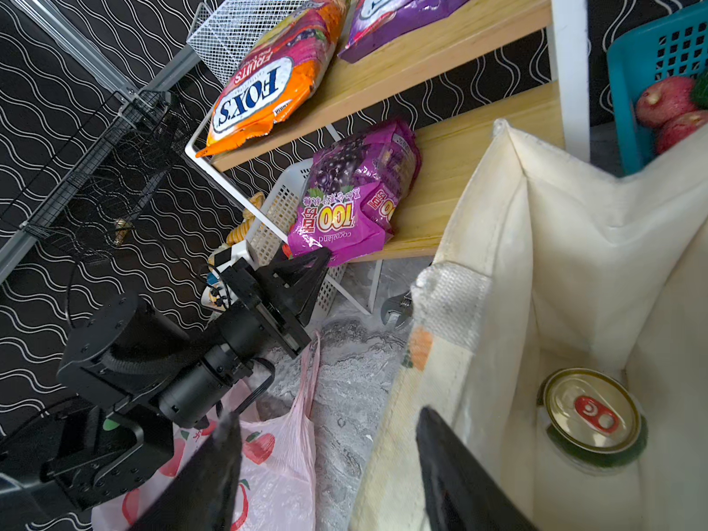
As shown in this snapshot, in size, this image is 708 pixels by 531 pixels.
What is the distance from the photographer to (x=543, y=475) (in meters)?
0.317

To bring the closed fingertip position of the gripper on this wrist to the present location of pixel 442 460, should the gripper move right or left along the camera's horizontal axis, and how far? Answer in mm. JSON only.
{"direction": "right", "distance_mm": 31}

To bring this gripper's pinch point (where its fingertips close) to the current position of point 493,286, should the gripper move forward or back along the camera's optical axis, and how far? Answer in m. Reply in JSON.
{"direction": "forward", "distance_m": 0.065}

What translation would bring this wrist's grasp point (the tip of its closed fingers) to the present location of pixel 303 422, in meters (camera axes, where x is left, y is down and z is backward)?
(0.066, 0.164, -0.334)

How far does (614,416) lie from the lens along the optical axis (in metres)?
0.231

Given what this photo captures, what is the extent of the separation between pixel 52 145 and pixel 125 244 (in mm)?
224

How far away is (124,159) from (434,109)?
69.3 cm

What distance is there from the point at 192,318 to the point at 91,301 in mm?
232

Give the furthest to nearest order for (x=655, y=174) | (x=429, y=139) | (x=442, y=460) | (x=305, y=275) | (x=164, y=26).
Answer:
(x=164, y=26) → (x=429, y=139) → (x=305, y=275) → (x=655, y=174) → (x=442, y=460)

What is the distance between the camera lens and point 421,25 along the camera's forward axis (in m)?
0.186

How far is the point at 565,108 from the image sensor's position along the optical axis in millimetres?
171

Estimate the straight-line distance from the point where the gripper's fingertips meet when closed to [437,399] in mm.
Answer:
70

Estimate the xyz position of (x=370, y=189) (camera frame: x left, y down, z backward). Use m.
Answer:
(-0.014, -0.071, -0.296)

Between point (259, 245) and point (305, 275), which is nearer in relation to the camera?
point (305, 275)

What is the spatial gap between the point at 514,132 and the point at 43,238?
76.0 centimetres

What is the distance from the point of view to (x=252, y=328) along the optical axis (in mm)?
262

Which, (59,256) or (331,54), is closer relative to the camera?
(331,54)

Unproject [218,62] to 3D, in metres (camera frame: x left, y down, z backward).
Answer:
(0.200, -0.280, -0.413)

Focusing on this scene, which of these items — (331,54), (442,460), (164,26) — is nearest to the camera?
(442,460)

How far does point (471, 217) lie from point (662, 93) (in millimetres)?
426

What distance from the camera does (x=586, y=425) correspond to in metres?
0.235

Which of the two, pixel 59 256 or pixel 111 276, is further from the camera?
pixel 111 276

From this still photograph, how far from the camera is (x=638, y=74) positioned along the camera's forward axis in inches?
16.35

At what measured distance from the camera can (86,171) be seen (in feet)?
1.888

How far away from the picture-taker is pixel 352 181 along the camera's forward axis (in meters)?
0.312

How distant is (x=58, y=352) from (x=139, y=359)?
558mm

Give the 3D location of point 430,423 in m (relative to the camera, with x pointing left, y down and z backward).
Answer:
(-0.021, 0.042, -0.087)
